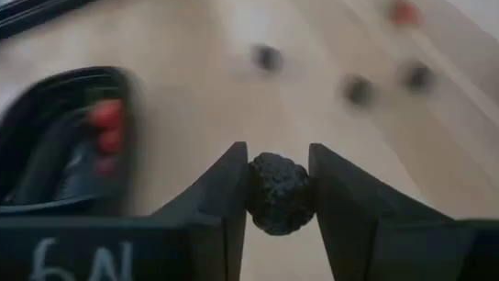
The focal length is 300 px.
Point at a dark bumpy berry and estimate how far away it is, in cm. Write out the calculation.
Pixel: (277, 197)
Opposite edges: (280, 155), (280, 235)
Apparent size = 235 - 155 = 80 px
Physical size ≈ 2.5 cm
Depth = focal length · physical size / apparent size = 300 · 2.5 / 80 = 9.4 cm
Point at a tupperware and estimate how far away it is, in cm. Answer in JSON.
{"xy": [58, 152], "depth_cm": 32.4}
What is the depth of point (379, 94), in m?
0.28
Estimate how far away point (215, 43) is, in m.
0.37
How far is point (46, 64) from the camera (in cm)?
43.1
